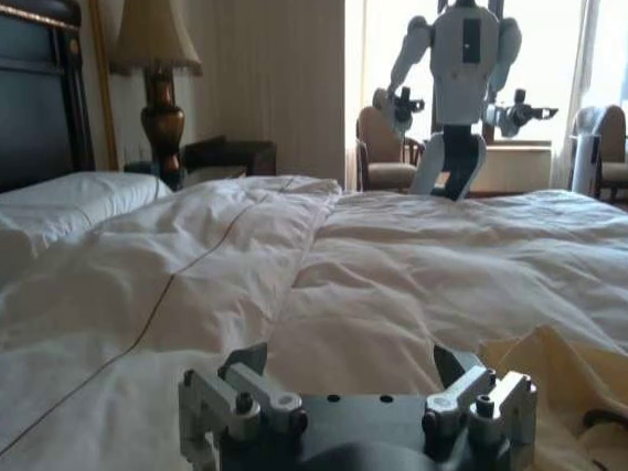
(1) Ranking point column 455, row 72 and point column 321, row 6 by distance from the camera, which comes out farther?
Solution: point column 321, row 6
(2) I'm trying to tell which is farther from the camera, point column 18, row 355 or point column 598, row 134.
Solution: point column 598, row 134
(3) What depth does the camera see point column 155, row 136 at?
Solution: 6.2 feet
(4) the depth at point column 150, row 120?
Solution: 6.2 feet
(5) Estimate the true distance between point column 598, row 134 and point column 321, row 6.
Solution: 8.4 feet
